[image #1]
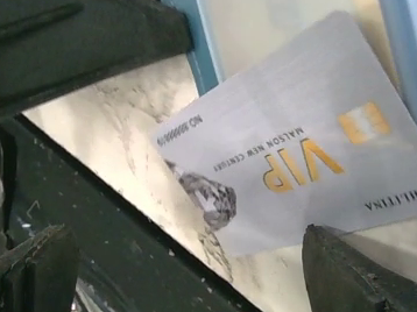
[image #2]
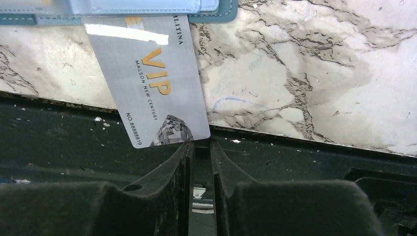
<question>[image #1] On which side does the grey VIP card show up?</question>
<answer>right</answer>
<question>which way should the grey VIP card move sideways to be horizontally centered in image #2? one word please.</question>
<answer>right</answer>
